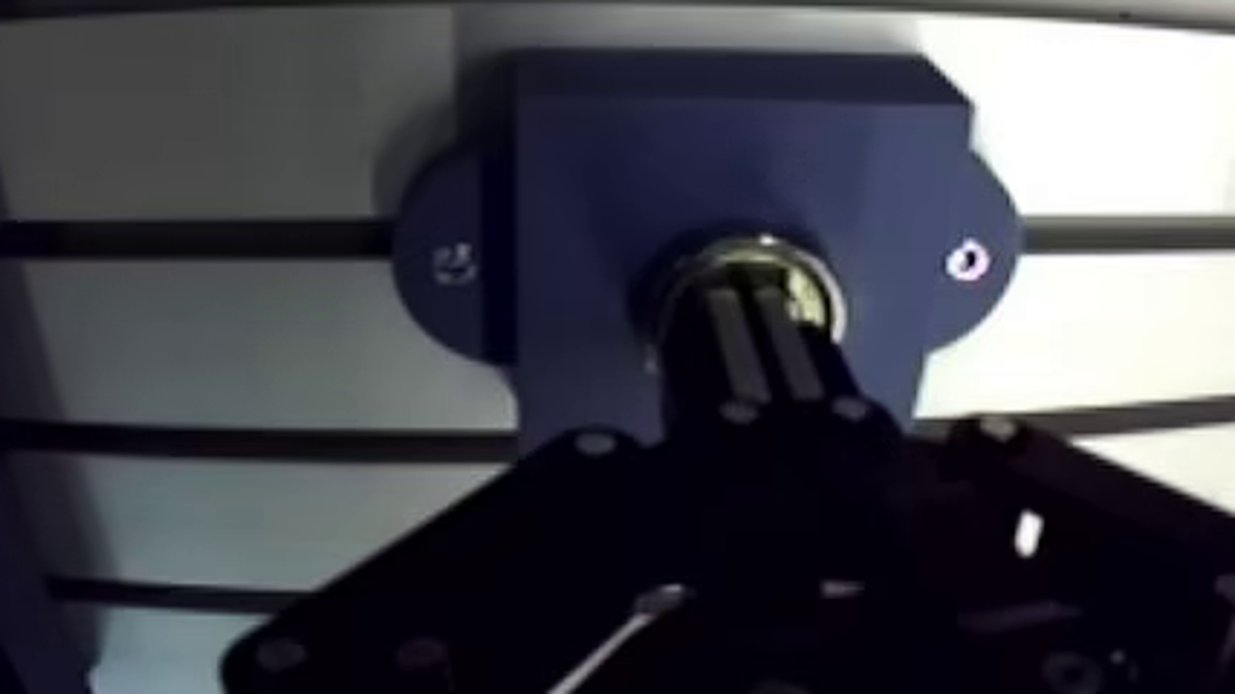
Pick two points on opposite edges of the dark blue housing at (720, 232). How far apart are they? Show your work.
True size ≈ 11.6 cm
Opposite edges: (395, 262), (1014, 206)
Size in pixels = √((1014 − 395)² + (262 − 206)²) = 622 px
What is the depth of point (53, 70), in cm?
19.0
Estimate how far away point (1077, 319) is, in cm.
22.1
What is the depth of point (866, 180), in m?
0.177
